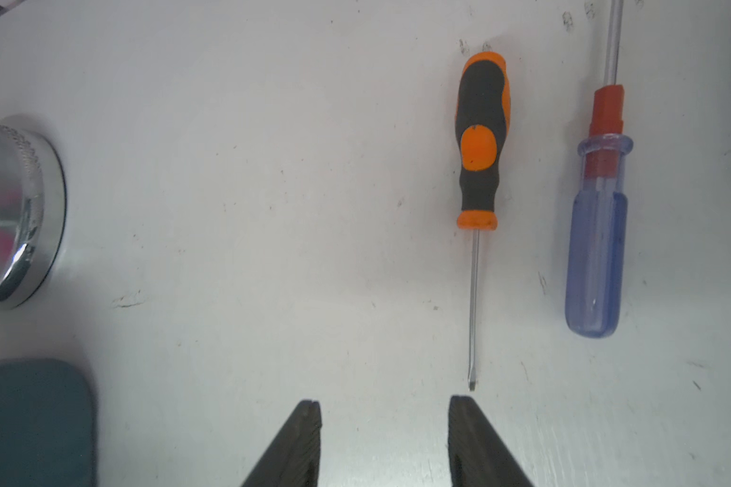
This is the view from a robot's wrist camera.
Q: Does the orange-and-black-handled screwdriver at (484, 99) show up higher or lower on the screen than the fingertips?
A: higher
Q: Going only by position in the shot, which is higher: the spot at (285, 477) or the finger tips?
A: the finger tips
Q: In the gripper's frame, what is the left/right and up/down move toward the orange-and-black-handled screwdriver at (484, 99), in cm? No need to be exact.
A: 5 right, 7 up
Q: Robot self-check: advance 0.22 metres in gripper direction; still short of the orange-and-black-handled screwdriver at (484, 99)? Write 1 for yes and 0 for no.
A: 0
